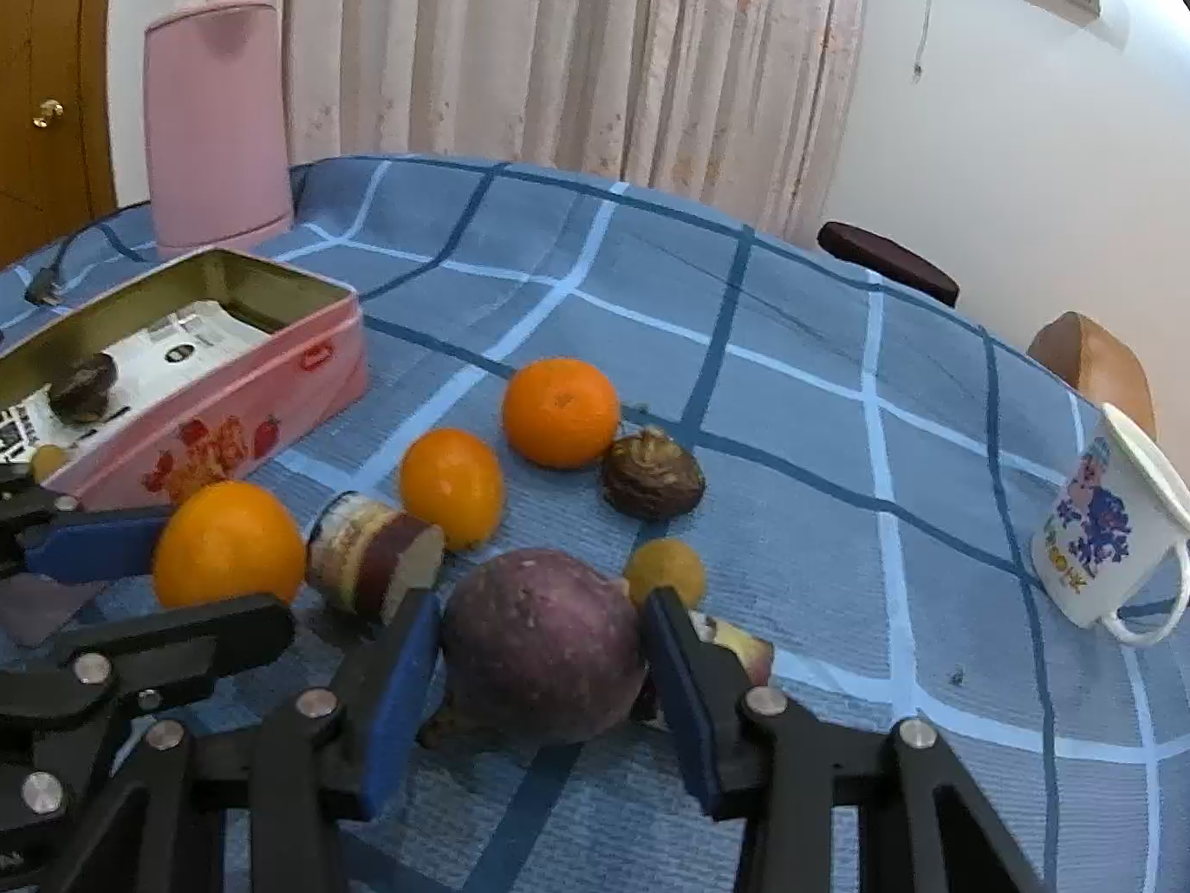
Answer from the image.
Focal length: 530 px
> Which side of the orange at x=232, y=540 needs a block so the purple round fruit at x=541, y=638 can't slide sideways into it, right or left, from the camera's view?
right
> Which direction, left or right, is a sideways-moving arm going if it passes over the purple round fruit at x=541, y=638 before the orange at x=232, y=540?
left
